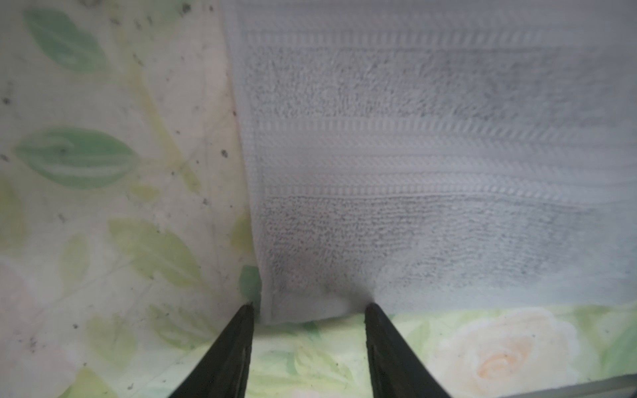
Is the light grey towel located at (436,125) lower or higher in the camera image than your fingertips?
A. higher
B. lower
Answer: A
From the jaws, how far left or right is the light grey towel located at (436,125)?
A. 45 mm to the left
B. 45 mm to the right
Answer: B
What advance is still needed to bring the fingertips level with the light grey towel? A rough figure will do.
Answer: 18 mm
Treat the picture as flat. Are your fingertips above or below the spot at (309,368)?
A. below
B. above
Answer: B
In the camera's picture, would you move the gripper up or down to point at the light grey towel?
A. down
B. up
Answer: B
